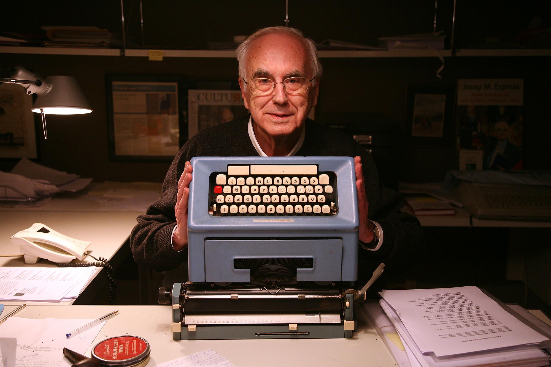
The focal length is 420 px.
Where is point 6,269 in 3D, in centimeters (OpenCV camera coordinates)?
(-84, 27, 130)

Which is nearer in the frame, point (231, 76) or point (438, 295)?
point (438, 295)

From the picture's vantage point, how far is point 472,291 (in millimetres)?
1078

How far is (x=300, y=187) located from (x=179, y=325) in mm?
415

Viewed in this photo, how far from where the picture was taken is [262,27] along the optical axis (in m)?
2.30

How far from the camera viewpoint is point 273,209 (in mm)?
958

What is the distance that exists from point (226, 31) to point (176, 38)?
0.28 m

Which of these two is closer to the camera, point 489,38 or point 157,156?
point 489,38

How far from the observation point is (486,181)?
2082mm

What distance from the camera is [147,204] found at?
206 cm

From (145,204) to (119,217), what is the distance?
0.58ft

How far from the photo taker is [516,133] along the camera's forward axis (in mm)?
2355

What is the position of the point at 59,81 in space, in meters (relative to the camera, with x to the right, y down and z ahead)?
(-0.76, -0.36, 1.47)

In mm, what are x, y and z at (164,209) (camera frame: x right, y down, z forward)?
(-355, 84, 1336)

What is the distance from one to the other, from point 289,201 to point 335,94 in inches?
61.6

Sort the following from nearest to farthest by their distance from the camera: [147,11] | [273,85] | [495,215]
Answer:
[273,85]
[495,215]
[147,11]

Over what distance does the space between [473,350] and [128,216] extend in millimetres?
1520

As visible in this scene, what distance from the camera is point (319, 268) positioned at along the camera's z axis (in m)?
0.95

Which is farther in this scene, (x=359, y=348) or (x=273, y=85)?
(x=273, y=85)

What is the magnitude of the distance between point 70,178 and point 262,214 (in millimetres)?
1708

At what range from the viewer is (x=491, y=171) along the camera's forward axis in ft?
7.07

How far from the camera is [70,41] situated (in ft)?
6.58

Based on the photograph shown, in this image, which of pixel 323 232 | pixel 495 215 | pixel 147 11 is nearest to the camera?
pixel 323 232
